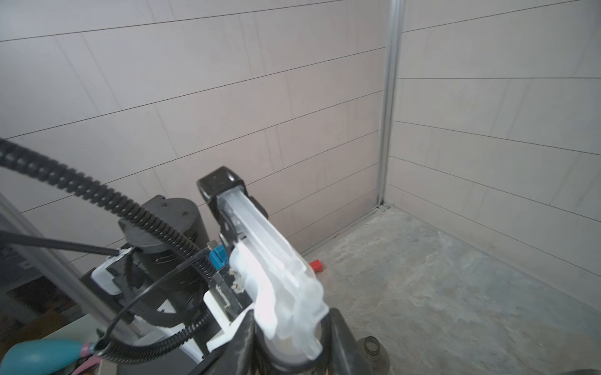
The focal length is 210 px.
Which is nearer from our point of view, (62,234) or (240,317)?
(240,317)

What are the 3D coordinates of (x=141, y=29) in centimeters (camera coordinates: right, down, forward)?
(-28.0, -29.7, 39.3)

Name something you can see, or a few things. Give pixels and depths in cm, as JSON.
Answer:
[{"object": "black-and-white nozzle", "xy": [276, 269], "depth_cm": 7.7}]

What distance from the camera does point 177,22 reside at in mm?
414

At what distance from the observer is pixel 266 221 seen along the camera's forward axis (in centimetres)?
8.5

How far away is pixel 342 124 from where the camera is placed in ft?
2.290

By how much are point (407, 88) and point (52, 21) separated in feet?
2.732

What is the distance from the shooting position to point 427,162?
0.717m

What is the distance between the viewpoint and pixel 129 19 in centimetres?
38.2

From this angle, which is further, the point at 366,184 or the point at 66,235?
the point at 366,184

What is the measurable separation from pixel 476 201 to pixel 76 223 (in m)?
1.043

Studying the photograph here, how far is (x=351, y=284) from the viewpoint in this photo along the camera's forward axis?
0.645m

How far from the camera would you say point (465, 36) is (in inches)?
20.15

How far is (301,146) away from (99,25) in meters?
0.486

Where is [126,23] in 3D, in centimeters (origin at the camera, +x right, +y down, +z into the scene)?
(-29.9, -29.9, 38.2)

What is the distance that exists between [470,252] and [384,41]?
0.668 meters

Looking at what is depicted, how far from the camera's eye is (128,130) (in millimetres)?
442

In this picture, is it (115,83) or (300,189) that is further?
(300,189)
